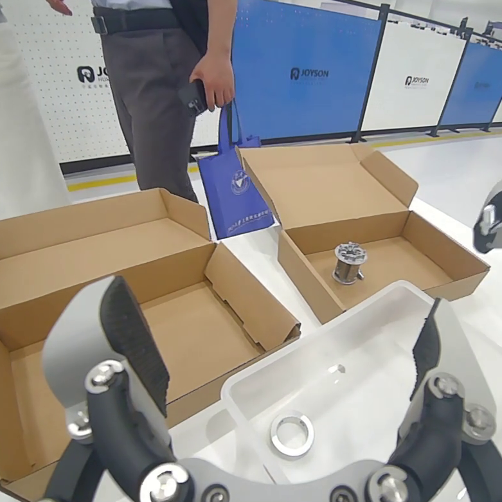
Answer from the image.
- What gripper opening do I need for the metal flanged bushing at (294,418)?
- 0.051 meters.
